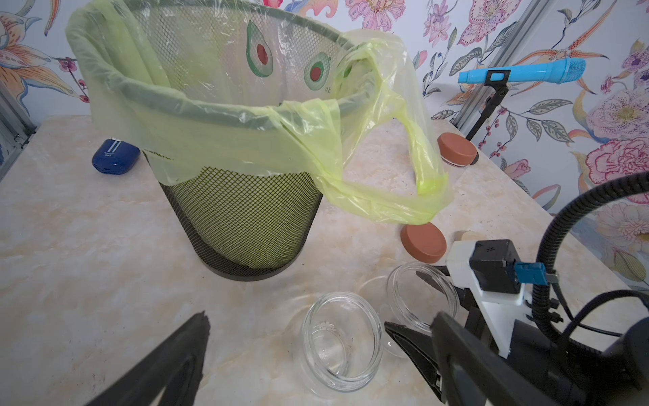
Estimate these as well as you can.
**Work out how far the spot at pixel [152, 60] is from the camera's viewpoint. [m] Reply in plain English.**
Measured from the camera, the spot at pixel [152, 60] is 0.218m away.

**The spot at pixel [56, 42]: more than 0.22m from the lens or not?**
yes

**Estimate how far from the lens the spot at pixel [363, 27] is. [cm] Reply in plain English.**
Relative to the camera, the spot at pixel [363, 27] sits at a depth of 53.5cm.

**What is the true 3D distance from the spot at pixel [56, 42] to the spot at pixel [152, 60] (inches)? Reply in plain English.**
The spot at pixel [152, 60] lies at a distance from the spot at pixel [56, 42] of about 14.5in.

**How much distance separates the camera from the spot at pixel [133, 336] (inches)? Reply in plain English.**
The spot at pixel [133, 336] appears at a camera distance of 10.6in.

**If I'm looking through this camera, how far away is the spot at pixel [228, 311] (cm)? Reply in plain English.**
Measured from the camera, the spot at pixel [228, 311] is 30.5cm away.

